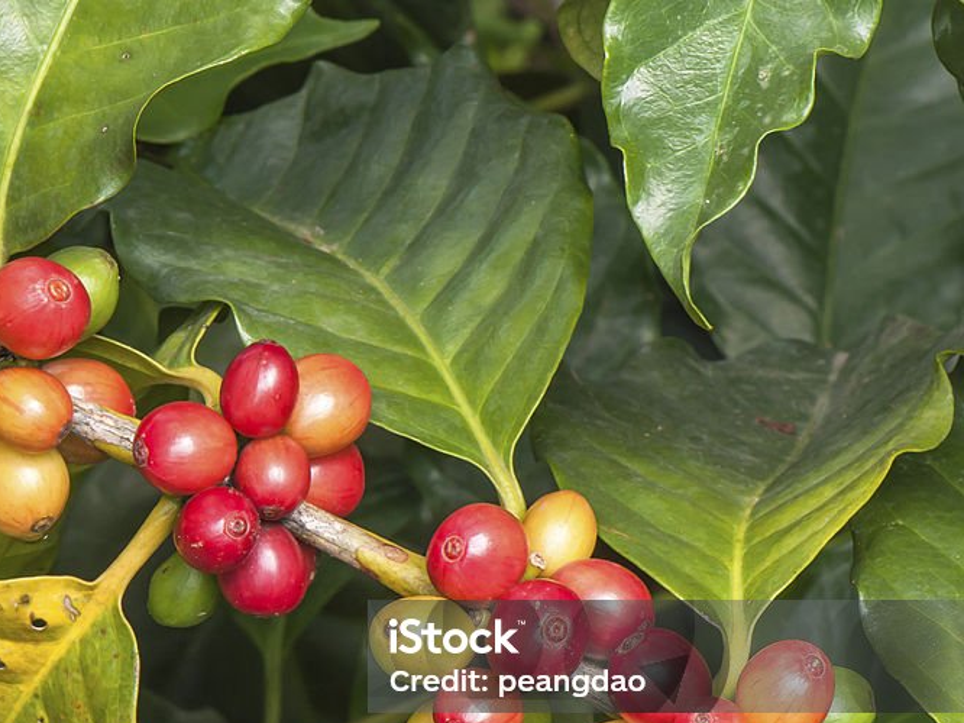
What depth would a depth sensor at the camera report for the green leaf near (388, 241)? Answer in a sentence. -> The depth is 370 mm.
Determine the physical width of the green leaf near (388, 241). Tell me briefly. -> 70 mm, roughly.
